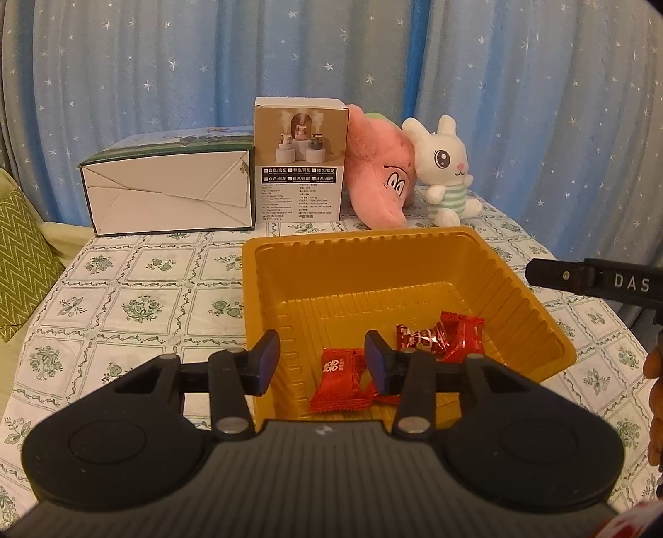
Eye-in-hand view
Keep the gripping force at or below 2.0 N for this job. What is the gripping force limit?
2.0 N
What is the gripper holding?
The gripper isn't holding anything; its jaws are open.
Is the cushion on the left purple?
No, it's green.
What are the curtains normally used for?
Covering a window or blocking light.
What distance separates the red packet at 462,335 from the camera, in inches? Answer in JSON.
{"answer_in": 10.5}
The flat red pack at 338,387 and the white bunny plush at 446,174: how much farther off is the second one, in inches? Answer in JSON.
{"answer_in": 8.8}
Tell me the distance from the viewpoint to the brown product box at 300,165. Give it in inches. Answer in JSON.
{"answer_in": 17.1}
